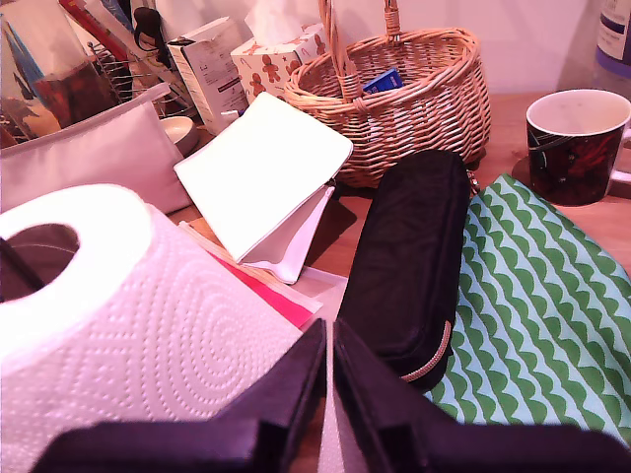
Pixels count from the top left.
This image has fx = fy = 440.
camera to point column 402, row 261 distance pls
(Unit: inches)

13 in

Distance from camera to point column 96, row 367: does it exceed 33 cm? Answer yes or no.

no

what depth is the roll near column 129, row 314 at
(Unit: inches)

5 in

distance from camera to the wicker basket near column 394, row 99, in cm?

41 cm

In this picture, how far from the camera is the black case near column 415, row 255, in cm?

33 cm

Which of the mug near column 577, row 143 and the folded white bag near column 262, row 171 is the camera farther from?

the folded white bag

